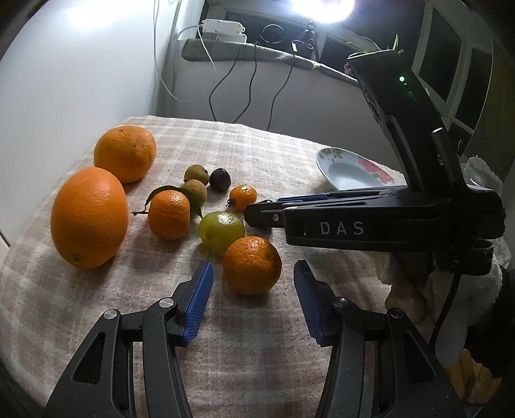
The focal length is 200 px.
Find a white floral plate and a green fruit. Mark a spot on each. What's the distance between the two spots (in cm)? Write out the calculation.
White floral plate: at (346, 168), depth ≈ 28.9 cm
Green fruit: at (219, 228), depth ≈ 13.6 cm
Offset in the image plane ≈ 19.2 cm
Depth offset = 28.9 − 13.6 = 15.3 cm
Straight-line distance = √(offset in the image plane² + depth offset²) = √(19.2² + 15.3²) = 24.6 cm
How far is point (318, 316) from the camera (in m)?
0.072
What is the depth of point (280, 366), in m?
0.093
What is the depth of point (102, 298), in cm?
9.5
